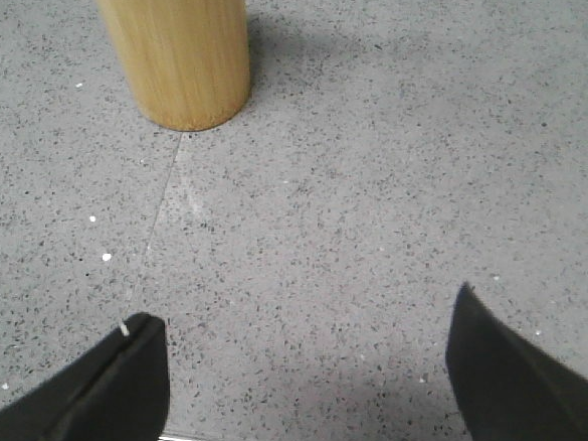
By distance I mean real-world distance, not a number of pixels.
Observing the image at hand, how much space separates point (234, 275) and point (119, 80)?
169mm

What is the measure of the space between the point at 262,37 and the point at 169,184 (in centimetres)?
13.9

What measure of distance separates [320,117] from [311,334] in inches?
5.77

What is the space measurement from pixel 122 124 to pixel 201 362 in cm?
16.7

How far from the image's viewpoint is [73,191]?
0.995ft

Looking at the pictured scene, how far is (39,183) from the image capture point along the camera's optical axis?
30.6cm

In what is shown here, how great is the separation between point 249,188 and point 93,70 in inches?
5.82

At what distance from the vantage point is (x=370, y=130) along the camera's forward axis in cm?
32.7

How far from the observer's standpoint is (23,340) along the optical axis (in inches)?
10.34

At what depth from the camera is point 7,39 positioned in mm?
361

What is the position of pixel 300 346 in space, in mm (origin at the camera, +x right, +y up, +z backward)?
(3, -66, -262)

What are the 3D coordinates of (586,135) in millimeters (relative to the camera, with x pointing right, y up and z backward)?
(192, 56, -326)

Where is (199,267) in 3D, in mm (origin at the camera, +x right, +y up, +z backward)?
(-54, -26, -282)

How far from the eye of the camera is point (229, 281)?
27.8 centimetres

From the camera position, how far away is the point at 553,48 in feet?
1.189

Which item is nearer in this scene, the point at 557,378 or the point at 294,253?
the point at 557,378

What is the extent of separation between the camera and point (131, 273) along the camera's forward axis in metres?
0.280

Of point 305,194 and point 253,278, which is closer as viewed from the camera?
point 253,278

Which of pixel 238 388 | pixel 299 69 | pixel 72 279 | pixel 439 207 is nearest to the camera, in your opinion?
pixel 238 388

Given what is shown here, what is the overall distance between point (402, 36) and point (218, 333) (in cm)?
25.2

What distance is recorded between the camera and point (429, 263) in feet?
0.931

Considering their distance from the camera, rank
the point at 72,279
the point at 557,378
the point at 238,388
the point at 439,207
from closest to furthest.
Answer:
the point at 557,378 → the point at 238,388 → the point at 72,279 → the point at 439,207
